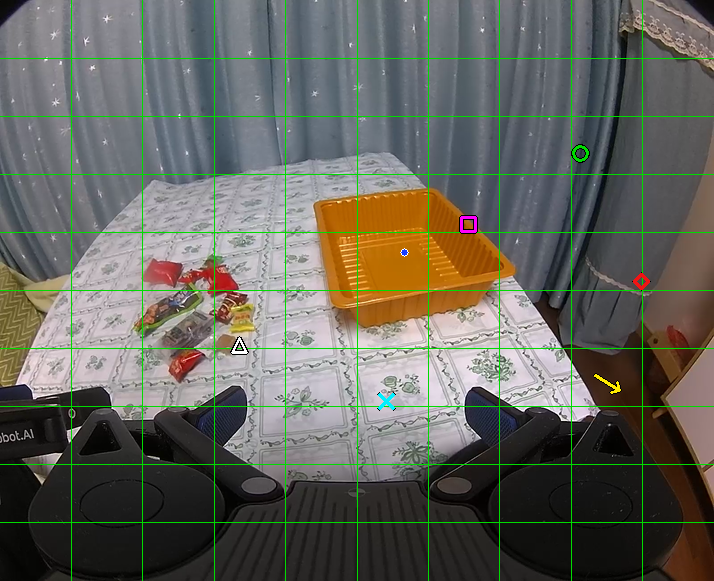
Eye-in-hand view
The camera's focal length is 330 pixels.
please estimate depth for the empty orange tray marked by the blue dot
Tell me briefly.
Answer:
The empty orange tray marked by the blue dot sits about 0.514 meters away.
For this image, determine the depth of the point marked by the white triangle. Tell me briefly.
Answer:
It's about 0.385 meters away.
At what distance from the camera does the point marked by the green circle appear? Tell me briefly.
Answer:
The depth is 1.001 meters.
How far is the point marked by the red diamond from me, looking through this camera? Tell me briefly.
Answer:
Looks like 0.968 meters.
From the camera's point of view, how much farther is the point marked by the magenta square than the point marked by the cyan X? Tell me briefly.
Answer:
It's 0.123 meters deeper.
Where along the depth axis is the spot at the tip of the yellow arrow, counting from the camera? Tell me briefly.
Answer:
Estimated at 1.100 meters.
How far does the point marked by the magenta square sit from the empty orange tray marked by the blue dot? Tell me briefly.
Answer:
Straight line: 0.114 meters.
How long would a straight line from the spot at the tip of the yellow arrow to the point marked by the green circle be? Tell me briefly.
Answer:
About 1.016 meters apart.
